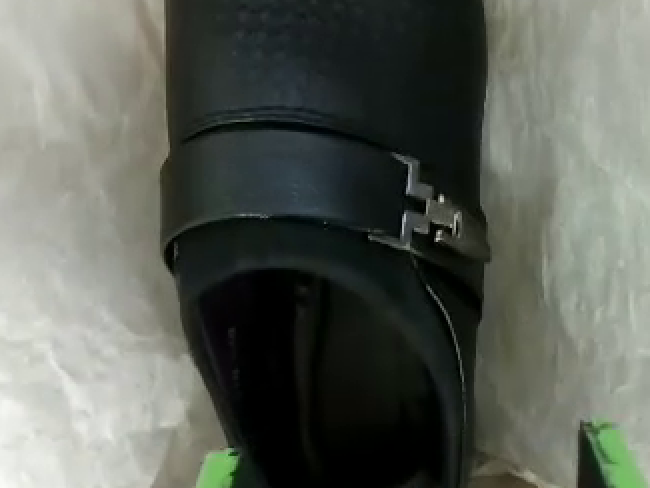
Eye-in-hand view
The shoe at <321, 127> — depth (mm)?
about 174mm
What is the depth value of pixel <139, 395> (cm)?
about 20.9cm
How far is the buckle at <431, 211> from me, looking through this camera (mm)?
about 178mm
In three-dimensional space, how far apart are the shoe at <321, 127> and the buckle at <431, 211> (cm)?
about 3.4cm
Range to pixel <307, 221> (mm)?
about 169mm
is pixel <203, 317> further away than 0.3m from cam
no
